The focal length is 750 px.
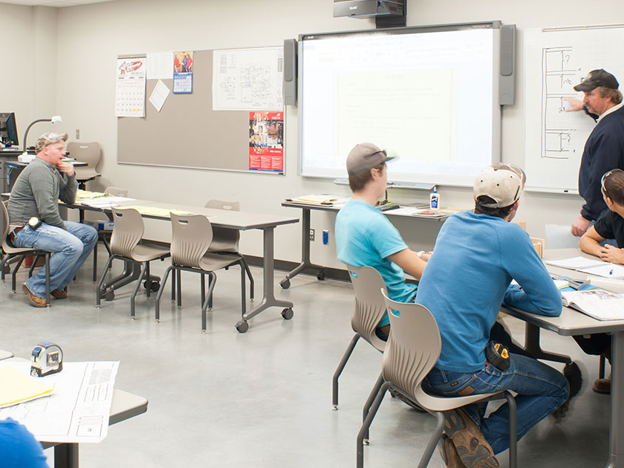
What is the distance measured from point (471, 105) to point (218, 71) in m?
2.79

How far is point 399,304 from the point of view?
108 inches

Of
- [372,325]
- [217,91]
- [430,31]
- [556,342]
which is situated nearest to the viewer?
[372,325]

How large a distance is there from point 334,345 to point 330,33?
309 centimetres

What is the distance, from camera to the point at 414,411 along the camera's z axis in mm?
3842

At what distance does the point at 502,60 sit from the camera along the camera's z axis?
19.1 feet

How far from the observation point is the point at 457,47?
6048mm

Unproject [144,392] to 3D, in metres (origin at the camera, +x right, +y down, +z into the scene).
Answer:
(-0.90, 0.85, 4.01)

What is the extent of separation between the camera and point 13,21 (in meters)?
8.81

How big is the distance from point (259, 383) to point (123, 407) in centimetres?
242

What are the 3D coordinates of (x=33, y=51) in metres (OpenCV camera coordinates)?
(-3.42, -2.24, 9.05)

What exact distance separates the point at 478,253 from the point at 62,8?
25.7 ft

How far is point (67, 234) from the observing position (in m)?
5.91

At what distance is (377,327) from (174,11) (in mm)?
5553

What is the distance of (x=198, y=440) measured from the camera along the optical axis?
11.3 feet

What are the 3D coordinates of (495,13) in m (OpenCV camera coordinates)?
(1.43, -1.73, 5.88)

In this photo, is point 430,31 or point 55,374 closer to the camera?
point 55,374

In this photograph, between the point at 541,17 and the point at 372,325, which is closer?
the point at 372,325

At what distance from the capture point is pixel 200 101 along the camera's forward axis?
779 cm

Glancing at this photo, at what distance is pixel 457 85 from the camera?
6092 millimetres

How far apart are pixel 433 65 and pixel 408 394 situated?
3931 millimetres

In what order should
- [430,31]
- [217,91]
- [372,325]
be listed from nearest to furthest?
[372,325] → [430,31] → [217,91]
